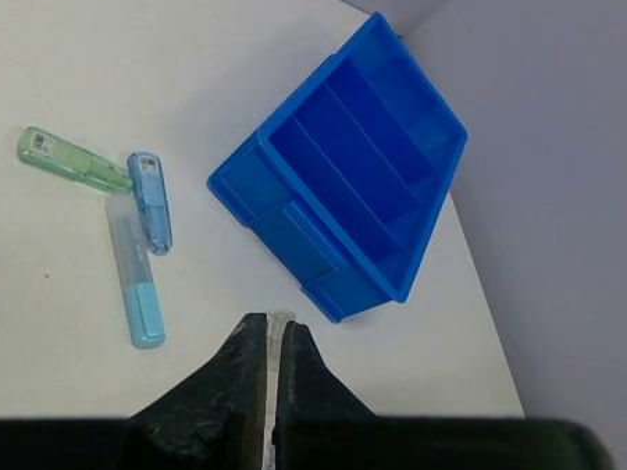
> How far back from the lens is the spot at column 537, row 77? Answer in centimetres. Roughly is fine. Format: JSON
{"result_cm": 79}
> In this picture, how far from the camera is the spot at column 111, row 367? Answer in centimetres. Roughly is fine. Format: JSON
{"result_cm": 37}
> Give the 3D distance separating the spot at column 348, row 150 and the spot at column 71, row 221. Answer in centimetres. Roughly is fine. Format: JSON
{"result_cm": 32}
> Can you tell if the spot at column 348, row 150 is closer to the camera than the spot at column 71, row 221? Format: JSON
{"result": false}
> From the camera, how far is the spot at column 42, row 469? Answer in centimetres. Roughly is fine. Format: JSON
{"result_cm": 3}
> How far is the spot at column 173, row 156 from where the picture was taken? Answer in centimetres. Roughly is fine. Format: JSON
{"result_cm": 48}
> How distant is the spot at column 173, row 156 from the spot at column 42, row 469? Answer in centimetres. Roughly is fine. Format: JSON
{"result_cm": 47}
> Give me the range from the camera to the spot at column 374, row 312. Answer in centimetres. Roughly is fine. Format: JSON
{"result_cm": 59}
